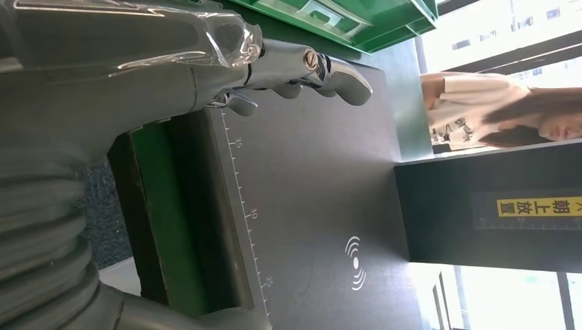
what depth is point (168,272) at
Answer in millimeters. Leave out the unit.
186
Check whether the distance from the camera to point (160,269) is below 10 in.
Yes.
